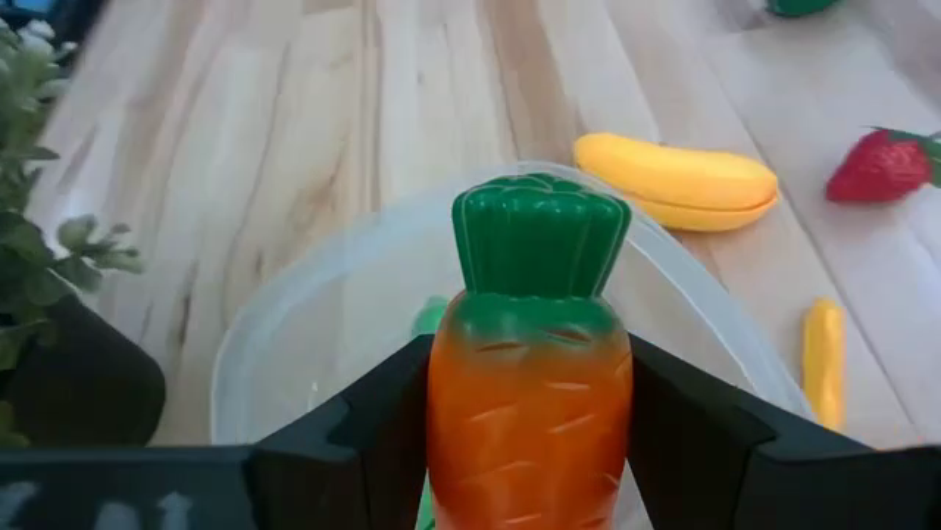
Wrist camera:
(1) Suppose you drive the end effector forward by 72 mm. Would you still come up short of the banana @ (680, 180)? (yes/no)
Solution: yes
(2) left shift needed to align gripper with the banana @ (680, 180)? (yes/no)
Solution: no
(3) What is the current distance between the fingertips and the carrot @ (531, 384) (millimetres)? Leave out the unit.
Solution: 33
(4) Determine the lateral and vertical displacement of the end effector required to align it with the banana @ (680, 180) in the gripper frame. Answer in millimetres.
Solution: 80 to the right / 21 up
